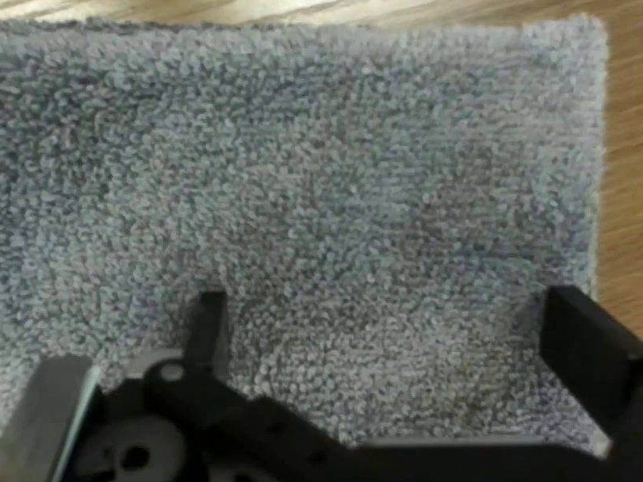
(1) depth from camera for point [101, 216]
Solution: about 0.146 meters
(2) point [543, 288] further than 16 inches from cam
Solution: no
